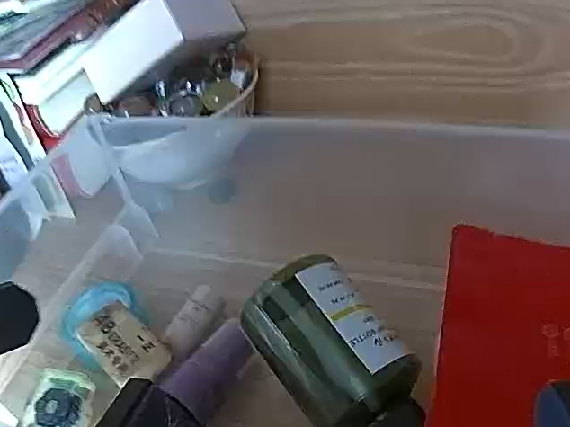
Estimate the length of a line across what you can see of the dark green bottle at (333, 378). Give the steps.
True size ≈ 3.8 cm
Edges: (299, 407), (389, 331)
Size in the image = sqrt((389 - 299)^2 + (407 - 331)^2) = 118 px
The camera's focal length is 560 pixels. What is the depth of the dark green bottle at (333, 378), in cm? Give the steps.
Distance = focal length * true size / size in the image = 560 * 3.8 / 118 = 18.0 cm
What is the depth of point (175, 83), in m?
0.30
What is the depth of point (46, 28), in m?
0.27
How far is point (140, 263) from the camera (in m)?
0.28
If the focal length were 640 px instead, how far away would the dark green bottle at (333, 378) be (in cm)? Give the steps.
Distance = focal length * true size / size in the image = 640 * 3.8 / 118 = 20.6 cm
